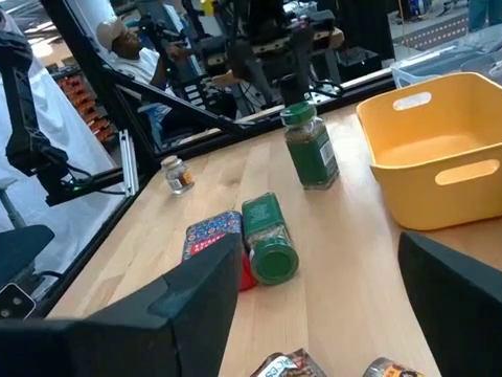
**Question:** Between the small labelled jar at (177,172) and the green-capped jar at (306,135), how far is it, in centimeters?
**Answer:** Just about 31.2 cm.

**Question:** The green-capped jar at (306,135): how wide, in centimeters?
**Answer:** Around 5.1 cm, I'd say.

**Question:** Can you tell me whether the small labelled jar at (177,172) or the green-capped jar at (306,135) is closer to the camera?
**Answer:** That would be the green-capped jar.

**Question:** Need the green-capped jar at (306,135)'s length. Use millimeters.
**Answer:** close to 114 mm

